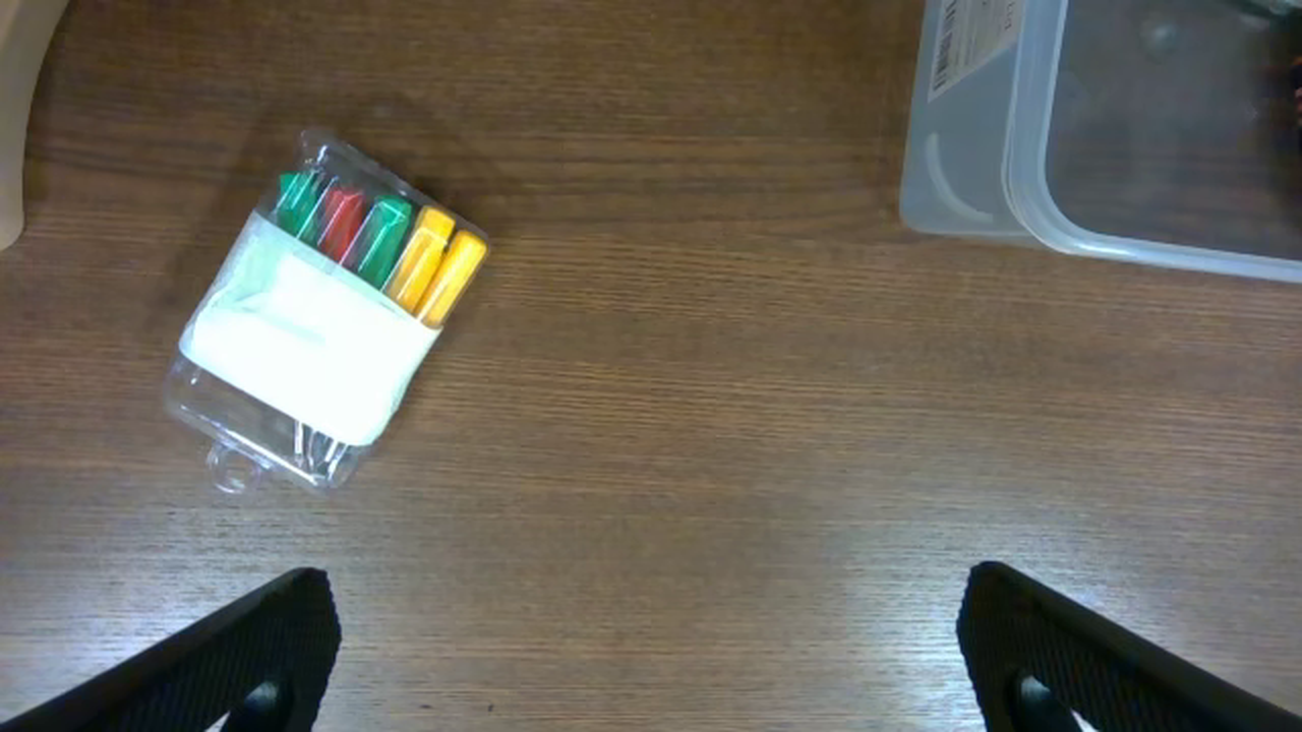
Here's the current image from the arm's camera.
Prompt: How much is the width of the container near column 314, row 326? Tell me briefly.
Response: The true width of the container near column 314, row 326 is 68 millimeters.

